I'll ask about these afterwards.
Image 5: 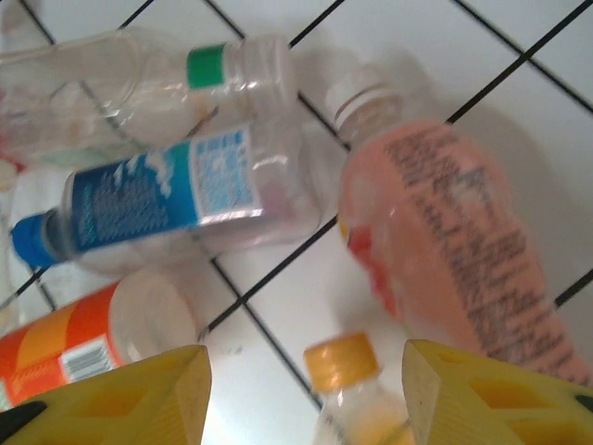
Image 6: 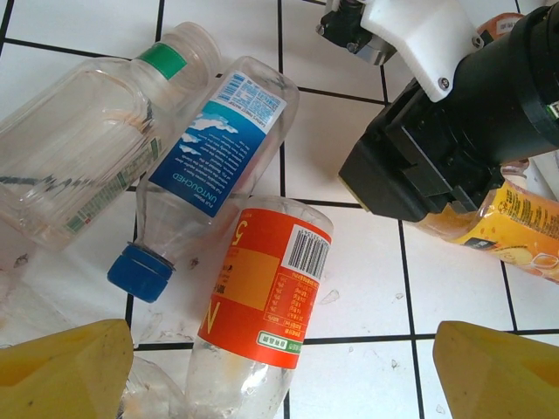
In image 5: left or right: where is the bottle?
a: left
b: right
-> b
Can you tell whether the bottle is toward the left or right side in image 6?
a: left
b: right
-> a
